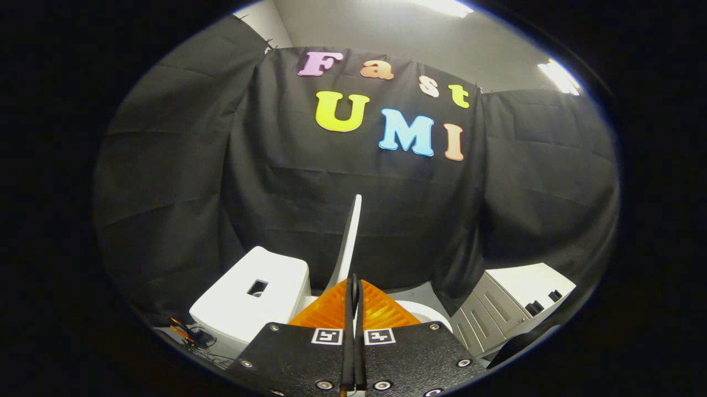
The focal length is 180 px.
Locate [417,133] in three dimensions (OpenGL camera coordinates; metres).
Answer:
(0.397, 0.560, -1.088)

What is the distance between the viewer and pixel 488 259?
1.019 meters

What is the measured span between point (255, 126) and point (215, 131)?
0.914 feet

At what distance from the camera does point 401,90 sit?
3.416 ft

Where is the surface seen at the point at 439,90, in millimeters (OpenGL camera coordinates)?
(662, 1084, -1076)

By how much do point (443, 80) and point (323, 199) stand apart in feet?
5.055

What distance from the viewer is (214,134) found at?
68.8 centimetres

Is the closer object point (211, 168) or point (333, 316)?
point (333, 316)

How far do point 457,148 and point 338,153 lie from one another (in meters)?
0.875

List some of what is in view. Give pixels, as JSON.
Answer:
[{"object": "white bowl", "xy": [422, 311]}, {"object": "grey cabinet", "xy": [513, 306]}, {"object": "lid", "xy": [348, 242]}, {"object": "black cloth wall", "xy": [165, 182]}]

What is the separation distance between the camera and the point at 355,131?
1039mm

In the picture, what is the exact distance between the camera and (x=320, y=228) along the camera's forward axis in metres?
1.084

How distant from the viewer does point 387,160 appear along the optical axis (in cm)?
108.3

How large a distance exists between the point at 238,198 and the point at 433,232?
4.412 feet

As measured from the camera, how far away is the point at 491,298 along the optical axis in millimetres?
452

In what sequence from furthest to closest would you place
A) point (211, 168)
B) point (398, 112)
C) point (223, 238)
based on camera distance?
point (398, 112) > point (223, 238) > point (211, 168)

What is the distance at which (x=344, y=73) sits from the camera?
98.6 cm

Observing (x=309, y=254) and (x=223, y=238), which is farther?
(x=309, y=254)
